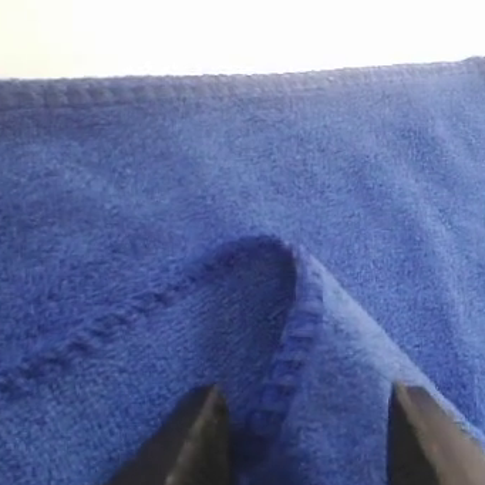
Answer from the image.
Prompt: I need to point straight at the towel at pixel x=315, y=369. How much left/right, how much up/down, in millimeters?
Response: 2 millimetres right; 6 millimetres up

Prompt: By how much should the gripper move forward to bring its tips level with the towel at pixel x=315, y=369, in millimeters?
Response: 12 millimetres

